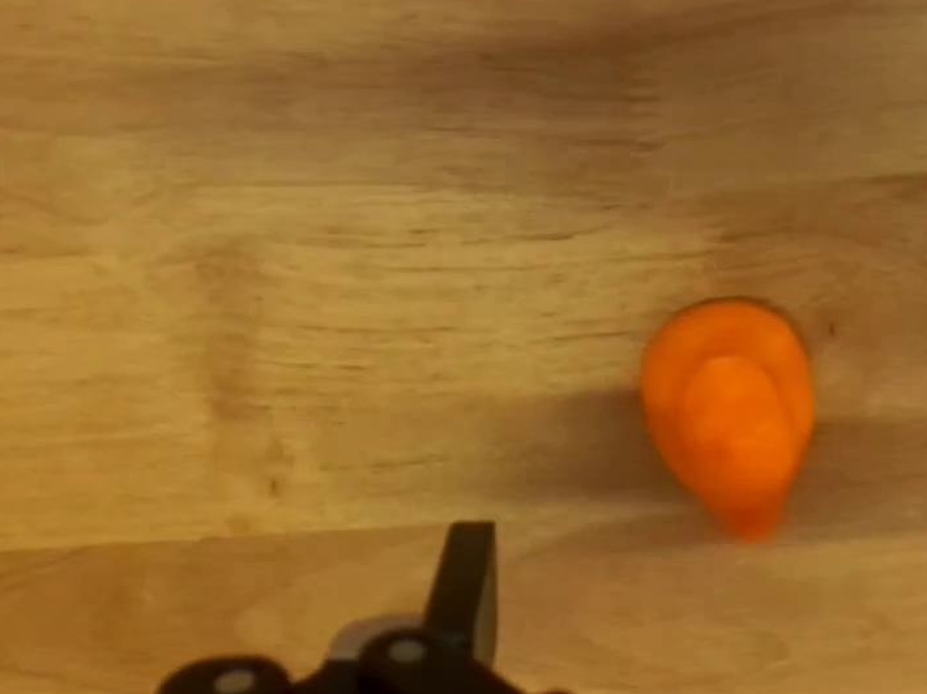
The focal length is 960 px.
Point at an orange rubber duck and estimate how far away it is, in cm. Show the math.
Location: (727, 373)
Edge pixels: (650, 436), (813, 405)
Span in pixels = sqrt((813 - 650)^2 + (436 - 405)^2) = 166 px
Actual span: about 3.5 cm
Depth = focal length * actual span / span in pixels = 960 * 3.5 / 166 = 20.2 cm
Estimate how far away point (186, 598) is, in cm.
26.1
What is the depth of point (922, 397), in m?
0.221
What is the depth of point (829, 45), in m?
0.191
